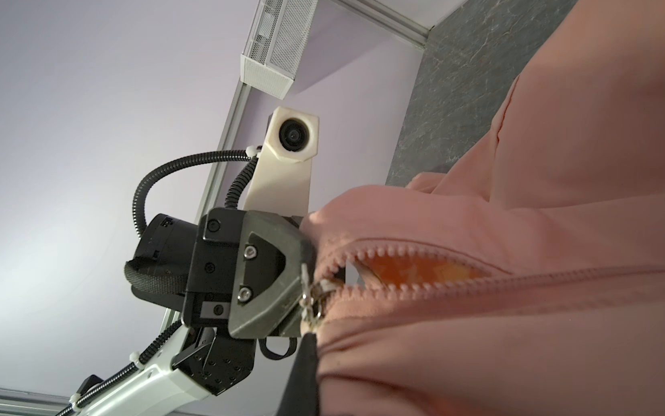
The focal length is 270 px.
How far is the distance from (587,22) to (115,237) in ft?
2.62

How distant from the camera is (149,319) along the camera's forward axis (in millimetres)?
597

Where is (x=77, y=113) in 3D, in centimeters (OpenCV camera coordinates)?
(-53.3, -18.5, 52.9)

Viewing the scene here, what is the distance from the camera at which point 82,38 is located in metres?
0.52

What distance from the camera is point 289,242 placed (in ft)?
0.39

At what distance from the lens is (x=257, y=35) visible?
0.57 m

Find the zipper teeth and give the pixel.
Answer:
(388, 248)

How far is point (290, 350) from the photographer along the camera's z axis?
0.980ft

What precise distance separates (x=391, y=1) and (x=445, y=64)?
23.3 cm

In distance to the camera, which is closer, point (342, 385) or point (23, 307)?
point (342, 385)

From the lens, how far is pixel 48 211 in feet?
1.75

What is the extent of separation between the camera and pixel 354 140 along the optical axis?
0.69 metres

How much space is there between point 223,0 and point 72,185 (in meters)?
0.50

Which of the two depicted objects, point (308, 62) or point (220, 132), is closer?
point (220, 132)

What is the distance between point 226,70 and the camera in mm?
596

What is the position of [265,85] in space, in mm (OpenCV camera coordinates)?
(-145, -248, 566)

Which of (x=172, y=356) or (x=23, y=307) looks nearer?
(x=172, y=356)

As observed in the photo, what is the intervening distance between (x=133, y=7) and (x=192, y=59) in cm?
15.0
